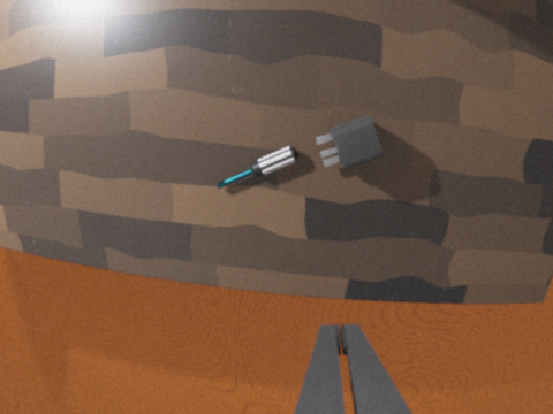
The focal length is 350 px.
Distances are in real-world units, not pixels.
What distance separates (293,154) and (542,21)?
0.32m

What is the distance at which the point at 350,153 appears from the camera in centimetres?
29.4

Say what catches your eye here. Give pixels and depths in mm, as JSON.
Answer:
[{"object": "charger", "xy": [353, 143], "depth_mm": 292}, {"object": "screwdriver", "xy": [265, 165], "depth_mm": 333}]

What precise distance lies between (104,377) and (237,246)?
185.2 cm

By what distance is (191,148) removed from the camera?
0.35 metres

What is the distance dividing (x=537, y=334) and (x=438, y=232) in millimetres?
1700

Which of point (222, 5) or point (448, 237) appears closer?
point (222, 5)

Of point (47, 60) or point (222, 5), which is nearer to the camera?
point (222, 5)

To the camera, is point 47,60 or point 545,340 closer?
point 47,60

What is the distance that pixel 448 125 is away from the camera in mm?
321

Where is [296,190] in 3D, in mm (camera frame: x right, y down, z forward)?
(20, -17, 353)

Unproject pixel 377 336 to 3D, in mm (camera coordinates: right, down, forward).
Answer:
(442, 575, 1448)

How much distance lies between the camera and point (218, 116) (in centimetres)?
33.8

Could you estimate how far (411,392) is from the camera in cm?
154.0

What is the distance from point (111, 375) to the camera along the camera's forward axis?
5.461 feet

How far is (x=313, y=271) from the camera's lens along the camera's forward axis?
377mm

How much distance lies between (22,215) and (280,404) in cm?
161.3

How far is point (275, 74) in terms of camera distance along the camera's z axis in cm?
32.2
